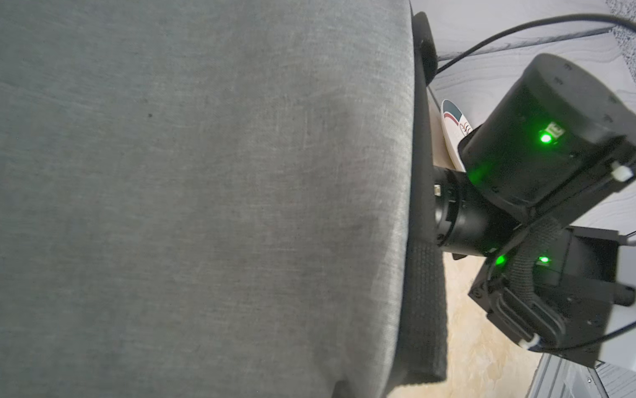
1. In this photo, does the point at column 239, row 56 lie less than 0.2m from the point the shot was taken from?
yes
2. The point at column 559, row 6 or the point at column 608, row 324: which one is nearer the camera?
the point at column 608, row 324
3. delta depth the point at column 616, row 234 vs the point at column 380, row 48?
0.036m
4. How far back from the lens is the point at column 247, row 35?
0.133m
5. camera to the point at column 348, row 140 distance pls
0.105m
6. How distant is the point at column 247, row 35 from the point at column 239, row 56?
0.009m
